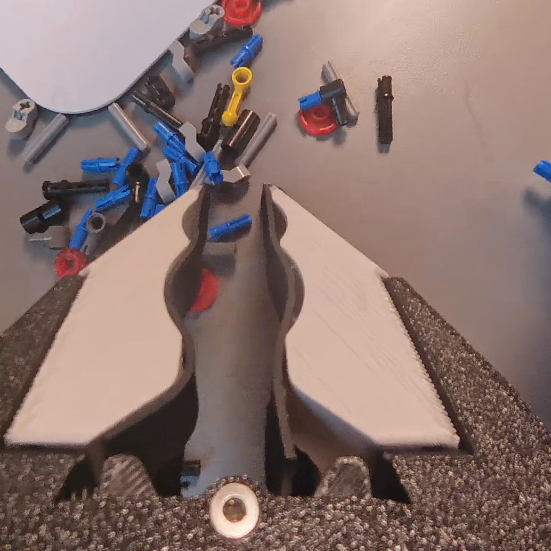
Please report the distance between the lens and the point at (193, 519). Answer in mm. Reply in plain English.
Looking through the camera, the point at (193, 519) is about 53 mm away.
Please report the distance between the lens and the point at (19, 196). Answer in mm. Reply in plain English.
Looking through the camera, the point at (19, 196) is about 160 mm away.
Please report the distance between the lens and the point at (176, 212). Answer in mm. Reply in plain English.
Looking through the camera, the point at (176, 212) is about 115 mm away.
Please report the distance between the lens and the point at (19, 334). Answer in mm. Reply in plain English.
Looking through the camera, the point at (19, 334) is about 78 mm away.
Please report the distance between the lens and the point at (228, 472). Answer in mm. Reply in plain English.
Looking through the camera, the point at (228, 472) is about 148 mm away.
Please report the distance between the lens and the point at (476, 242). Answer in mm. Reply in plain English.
Looking through the camera, the point at (476, 242) is about 149 mm away.
